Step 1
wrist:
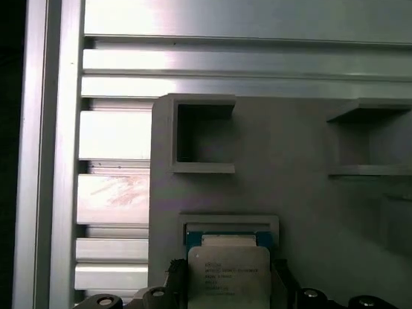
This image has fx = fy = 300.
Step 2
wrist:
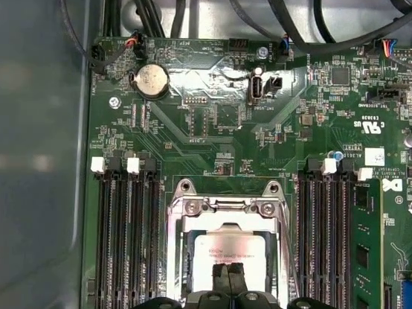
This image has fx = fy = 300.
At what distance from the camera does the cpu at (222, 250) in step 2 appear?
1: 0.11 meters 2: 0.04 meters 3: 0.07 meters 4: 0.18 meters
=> 4
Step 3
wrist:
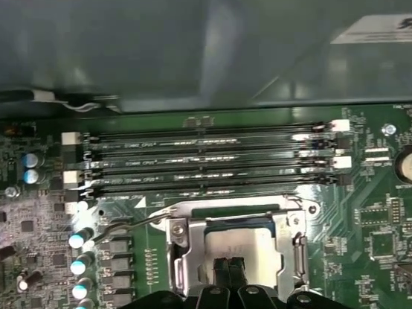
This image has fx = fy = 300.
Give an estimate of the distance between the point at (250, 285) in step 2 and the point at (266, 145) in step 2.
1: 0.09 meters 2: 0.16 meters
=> 1
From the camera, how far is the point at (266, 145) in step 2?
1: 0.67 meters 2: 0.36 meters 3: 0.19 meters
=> 3
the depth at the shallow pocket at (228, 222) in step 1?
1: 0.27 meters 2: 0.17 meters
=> 2
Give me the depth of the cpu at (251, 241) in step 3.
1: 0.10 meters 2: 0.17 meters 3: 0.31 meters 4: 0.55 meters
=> 2
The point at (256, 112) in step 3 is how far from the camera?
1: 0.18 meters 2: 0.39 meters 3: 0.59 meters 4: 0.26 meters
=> 1
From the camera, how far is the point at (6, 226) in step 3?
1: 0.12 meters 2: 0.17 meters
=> 2
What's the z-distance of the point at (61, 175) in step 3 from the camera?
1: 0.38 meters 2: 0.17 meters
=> 2
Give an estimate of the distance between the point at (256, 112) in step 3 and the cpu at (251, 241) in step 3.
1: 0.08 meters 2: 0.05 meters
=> 1
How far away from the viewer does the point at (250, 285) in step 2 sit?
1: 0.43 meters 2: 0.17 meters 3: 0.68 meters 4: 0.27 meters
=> 2
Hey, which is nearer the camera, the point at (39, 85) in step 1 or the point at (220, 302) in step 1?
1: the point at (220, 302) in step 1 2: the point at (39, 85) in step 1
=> 1
